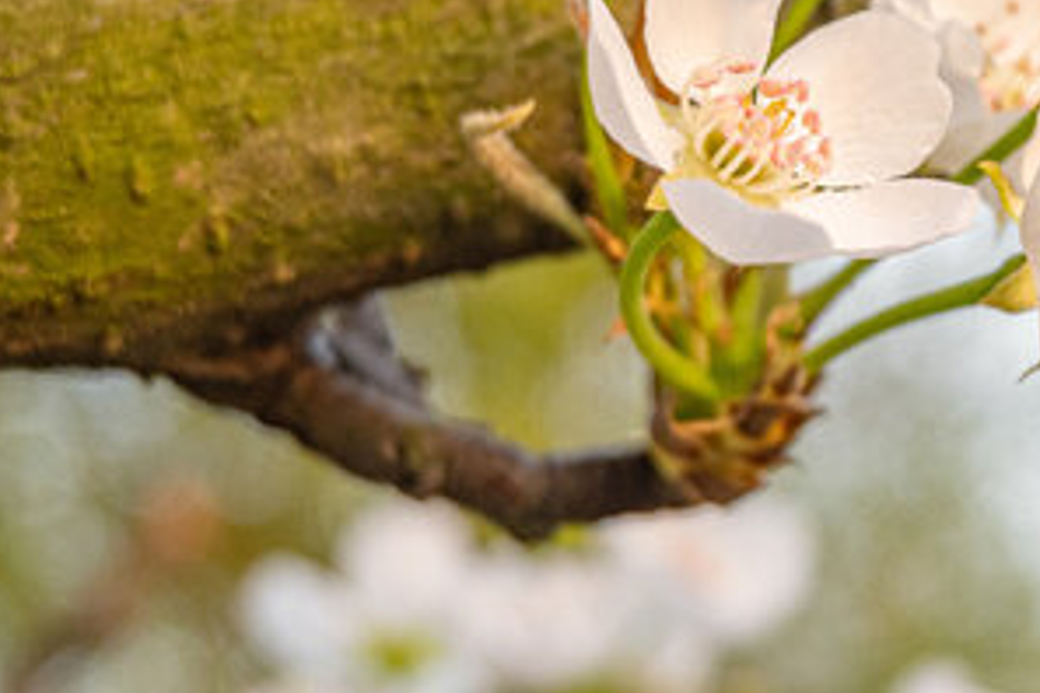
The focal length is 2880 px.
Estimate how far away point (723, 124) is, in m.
0.23
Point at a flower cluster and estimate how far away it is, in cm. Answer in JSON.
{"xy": [915, 141], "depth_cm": 22.2}
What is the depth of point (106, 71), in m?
0.25
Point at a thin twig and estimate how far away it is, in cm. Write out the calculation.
Position in the image: (407, 432)
Edges: (176, 362), (702, 502)
Size in the image = sqrt((702 - 176)^2 + (502 - 362)^2) = 544 px
Actual size: about 5.1 cm
Depth = focal length * actual size / size in the image = 2880 * 5.1 / 544 = 27.0 cm
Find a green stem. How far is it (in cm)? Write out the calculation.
Position in the image: (908, 313)
Edges: (807, 358), (1020, 264)
Size in the image = sqrt((1020 - 807)^2 + (358 - 264)^2) = 233 px
Actual size: about 1.9 cm
Depth = focal length * actual size / size in the image = 2880 * 1.9 / 233 = 23.5 cm
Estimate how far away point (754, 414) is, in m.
0.24
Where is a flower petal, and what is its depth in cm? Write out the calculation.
Position in the image: (887, 215)
Edges: (786, 211), (982, 208)
Size in the image = sqrt((982 - 786)^2 + (211 - 208)^2) = 196 px
Actual size: about 1.4 cm
Depth = focal length * actual size / size in the image = 2880 * 1.4 / 196 = 20.6 cm
